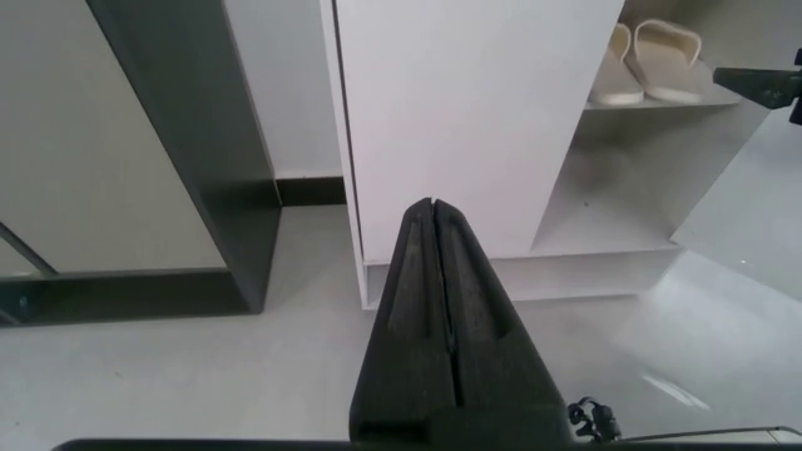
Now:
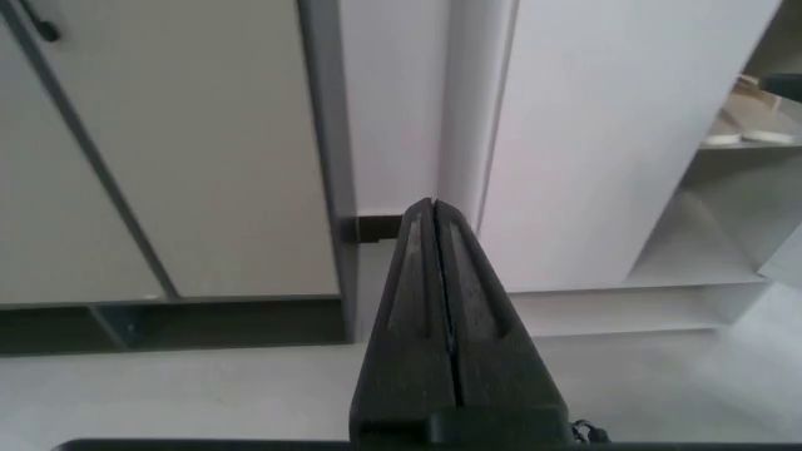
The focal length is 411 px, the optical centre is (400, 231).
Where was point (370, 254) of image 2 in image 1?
[291, 218]
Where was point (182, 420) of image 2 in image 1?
[76, 395]
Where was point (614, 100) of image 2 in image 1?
[476, 56]
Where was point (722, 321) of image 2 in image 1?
[638, 287]
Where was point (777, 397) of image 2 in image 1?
[682, 362]
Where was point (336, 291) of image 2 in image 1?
[222, 264]
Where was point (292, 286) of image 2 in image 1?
[173, 260]
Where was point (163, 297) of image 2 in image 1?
[37, 274]
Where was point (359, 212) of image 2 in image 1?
[276, 175]
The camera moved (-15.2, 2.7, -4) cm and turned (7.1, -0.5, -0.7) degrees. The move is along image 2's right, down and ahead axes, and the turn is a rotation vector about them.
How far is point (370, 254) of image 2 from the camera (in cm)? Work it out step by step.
Same point in image 1: (291, 218)
Lens distortion: small
With the camera's turn undone = (291, 218) rotated by (-7.1, 0.5, 0.7) degrees = (294, 268)
Parallax in x = 294 − 370 = -76 px
Pixels from centre = 294 − 400 = -106 px
Depth = (focal length × move right − pixels from centre × move ahead) / parallax = (411 × (-15.2) − (-106) × (-4)) / (-76) = (-6247.2 − 424) / (-76) = -6671.2 / (-76) = 87.8 cm
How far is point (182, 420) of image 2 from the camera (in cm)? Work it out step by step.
Same point in image 1: (76, 395)
Lens distortion: small
With the camera's turn undone = (76, 395) rotated by (-7.1, 0.5, 0.7) degrees = (60, 452)
Parallax in x = 60 − 182 = -122 px
Pixels from centre = 60 − 400 = -340 px
Depth = (focal length × move right − pixels from centre × move ahead) / parallax = (411 × (-15.2) − (-340) × (-4)) / (-122) = (-6247.2 − 1360) / (-122) = -7607.2 / (-122) = 62.4 cm
